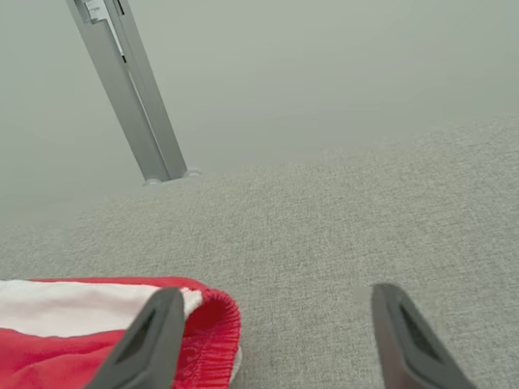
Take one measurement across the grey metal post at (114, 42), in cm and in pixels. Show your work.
Actual size ≈ 7.2 cm
Opposite edges: (90, 53), (138, 33)
Size in pixels = √((138 − 90)² + (53 − 33)²) = 52 px
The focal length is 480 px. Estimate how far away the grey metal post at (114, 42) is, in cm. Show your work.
Depth = focal length × actual size / size in pixels = 480 × 7.2 / 52 = 66.5 cm
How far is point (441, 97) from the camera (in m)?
0.645
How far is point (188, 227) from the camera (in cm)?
32.7
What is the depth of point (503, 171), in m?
0.296
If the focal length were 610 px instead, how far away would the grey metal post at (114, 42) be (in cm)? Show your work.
Depth = focal length × actual size / size in pixels = 610 × 7.2 / 52 = 84.5 cm
